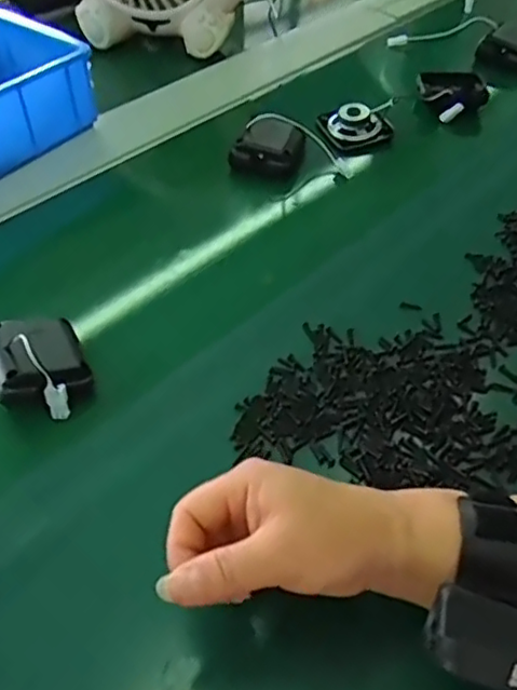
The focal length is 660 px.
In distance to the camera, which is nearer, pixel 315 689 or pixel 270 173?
pixel 315 689

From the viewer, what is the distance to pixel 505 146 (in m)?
0.742

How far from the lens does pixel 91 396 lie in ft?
1.592

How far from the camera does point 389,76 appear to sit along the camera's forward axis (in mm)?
1156

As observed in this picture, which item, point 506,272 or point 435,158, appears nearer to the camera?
point 506,272

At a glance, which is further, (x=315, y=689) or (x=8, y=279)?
(x=8, y=279)

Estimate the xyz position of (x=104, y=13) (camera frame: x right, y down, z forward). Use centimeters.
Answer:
(-19.2, -41.1, 79.0)

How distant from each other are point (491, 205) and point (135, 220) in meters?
0.559

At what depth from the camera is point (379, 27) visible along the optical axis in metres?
0.883

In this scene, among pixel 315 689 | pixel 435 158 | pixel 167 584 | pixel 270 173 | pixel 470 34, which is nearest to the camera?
pixel 167 584

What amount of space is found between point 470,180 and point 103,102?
0.503m

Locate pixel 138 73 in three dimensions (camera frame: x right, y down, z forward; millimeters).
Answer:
(-160, -361, 854)

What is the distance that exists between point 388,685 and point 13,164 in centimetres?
54.6

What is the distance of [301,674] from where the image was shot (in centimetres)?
39.7

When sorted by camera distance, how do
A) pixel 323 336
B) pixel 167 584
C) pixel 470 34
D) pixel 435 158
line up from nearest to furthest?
1. pixel 167 584
2. pixel 323 336
3. pixel 435 158
4. pixel 470 34

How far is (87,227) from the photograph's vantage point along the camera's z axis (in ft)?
3.470

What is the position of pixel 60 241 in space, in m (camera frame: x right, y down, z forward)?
(-0.323, -0.170, 1.073)

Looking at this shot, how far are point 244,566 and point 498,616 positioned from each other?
114mm

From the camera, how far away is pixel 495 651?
0.948 ft

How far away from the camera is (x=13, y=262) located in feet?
3.484

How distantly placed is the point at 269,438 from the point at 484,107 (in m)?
0.497

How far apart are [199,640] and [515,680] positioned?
18.6 cm

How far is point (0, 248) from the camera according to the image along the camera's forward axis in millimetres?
1039
